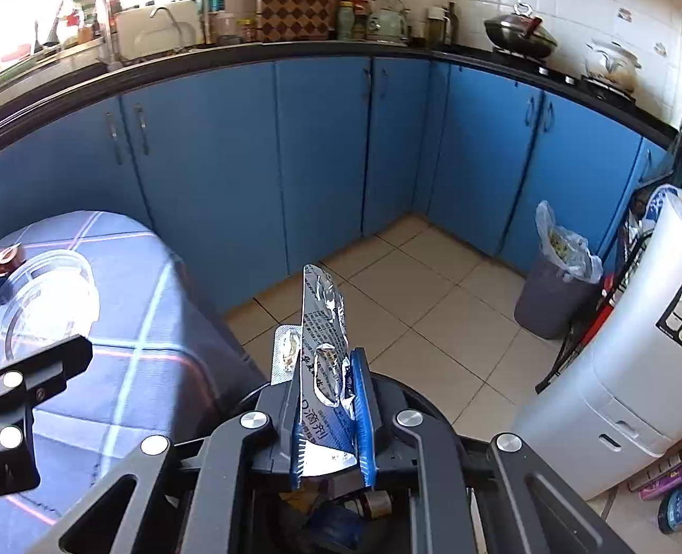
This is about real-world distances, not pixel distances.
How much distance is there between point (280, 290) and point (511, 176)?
3.083 ft

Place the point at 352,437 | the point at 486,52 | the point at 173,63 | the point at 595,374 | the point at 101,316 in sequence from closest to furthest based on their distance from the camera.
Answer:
the point at 352,437, the point at 101,316, the point at 595,374, the point at 173,63, the point at 486,52

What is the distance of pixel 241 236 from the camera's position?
875mm

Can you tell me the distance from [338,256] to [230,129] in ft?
2.29

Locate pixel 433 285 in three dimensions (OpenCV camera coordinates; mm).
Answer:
(345, 31, 1175)

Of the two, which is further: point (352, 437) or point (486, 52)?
point (486, 52)

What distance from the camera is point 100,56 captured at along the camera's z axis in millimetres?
650

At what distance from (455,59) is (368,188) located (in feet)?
2.03

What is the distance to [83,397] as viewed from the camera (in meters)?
0.17

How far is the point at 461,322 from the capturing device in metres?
1.04

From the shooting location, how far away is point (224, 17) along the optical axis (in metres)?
0.82

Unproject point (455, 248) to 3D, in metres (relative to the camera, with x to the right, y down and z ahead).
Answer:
(0.500, -0.123, 1.348)

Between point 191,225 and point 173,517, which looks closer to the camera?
point 173,517

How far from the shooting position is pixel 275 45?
626 millimetres

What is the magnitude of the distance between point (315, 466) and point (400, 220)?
1.47 m

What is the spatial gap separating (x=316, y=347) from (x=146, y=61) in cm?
113.6

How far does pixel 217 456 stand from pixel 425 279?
1186 millimetres

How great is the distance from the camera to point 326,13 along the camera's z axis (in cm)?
98.5

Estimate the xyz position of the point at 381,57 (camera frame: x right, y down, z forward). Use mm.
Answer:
(137, -702, 859)

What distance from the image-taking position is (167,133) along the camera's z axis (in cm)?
56.7

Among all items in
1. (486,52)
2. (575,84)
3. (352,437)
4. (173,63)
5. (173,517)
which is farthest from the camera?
(486,52)

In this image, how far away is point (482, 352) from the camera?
949mm

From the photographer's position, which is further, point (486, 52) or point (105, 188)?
point (486, 52)
